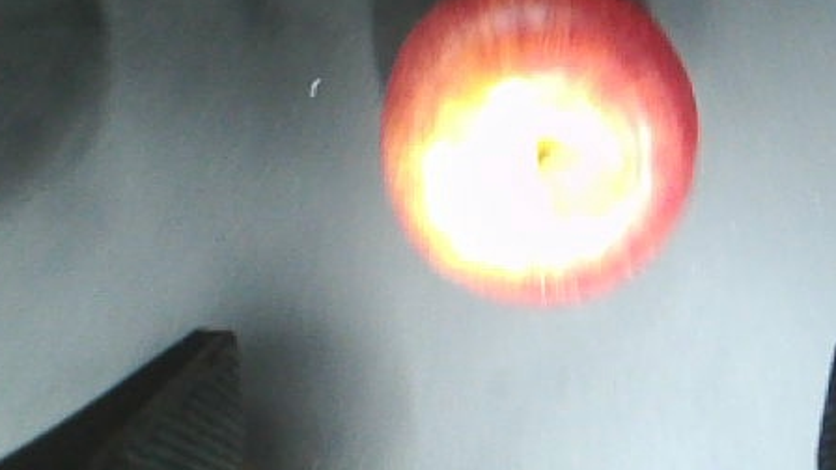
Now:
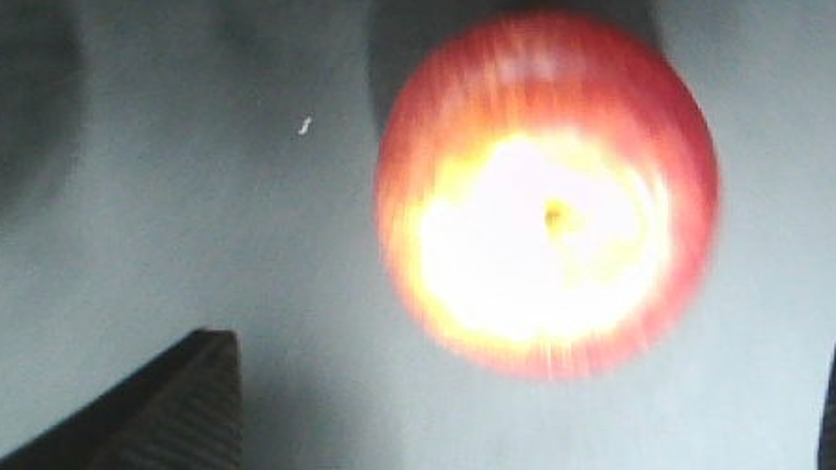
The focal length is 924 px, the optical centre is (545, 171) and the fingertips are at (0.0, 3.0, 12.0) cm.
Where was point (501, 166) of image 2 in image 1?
[497, 106]
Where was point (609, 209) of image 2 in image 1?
[596, 146]
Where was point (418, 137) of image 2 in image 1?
[420, 83]
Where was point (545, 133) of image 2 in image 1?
[536, 75]
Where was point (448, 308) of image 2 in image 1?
[450, 242]
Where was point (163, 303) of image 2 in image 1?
[184, 254]
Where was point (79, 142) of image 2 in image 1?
[102, 105]
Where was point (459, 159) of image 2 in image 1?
[458, 101]
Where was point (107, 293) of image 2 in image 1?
[131, 246]
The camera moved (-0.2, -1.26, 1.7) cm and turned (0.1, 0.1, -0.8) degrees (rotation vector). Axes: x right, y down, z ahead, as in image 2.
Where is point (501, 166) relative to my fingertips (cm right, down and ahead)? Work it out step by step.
Same point in image 1: (497, 106)
Lens distortion: small
Without the rotation = (497, 106) rotated by (-0.1, -0.1, 0.8) degrees = (496, 107)
Shift in y = 107 - 166 = -59 px
Pixels from centre = 107 - 171 = -64 px
Depth = (focal length × move down - pixels from centre × move ahead) / shift = (924 × (-1.26) - (-64) × 1.7) / (-59) = (-1164.24 - (-108.8)) / (-59) = -1055.44 / (-59) = 17.9 cm
Right of the camera = (x - centre x) × depth / focal length = (501 - 545) × 17.9 / 924 = -0.9 cm
Down from the camera = (y - centre y) × depth / focal length = (166 - 171) × 17.9 / 924 = -0.1 cm
From the fingertips = (right, down, depth) - fingertips = (-0.9, -0.1, 17.9) - (0.0, 3.0, 12.0) = (-0.9, -3.1, 5.9) cm
Between the fingers? no
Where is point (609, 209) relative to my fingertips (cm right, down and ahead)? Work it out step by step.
Same point in image 1: (596, 146)
Lens distortion: small
Without the rotation = (596, 146) rotated by (-0.1, -0.1, 0.8) degrees = (595, 148)
Shift in y = 148 - 209 = -61 px
Pixels from centre = 148 - 171 = -23 px
Depth = (focal length × move down - pixels from centre × move ahead) / shift = (924 × (-1.26) - (-23) × 1.7) / (-61) = (-1164.24 - (-39.1)) / (-61) = -1125.14 / (-61) = 18.4 cm
Right of the camera = (x - centre x) × depth / focal length = (609 - 545) × 18.4 / 924 = 1.3 cm
Down from the camera = (y - centre y) × depth / focal length = (209 - 171) × 18.4 / 924 = 0.8 cm
From the fingertips = (right, down, depth) - fingertips = (1.3, 0.8, 18.4) - (0.0, 3.0, 12.0) = (1.3, -2.2, 6.4) cm
Between the fingers? no
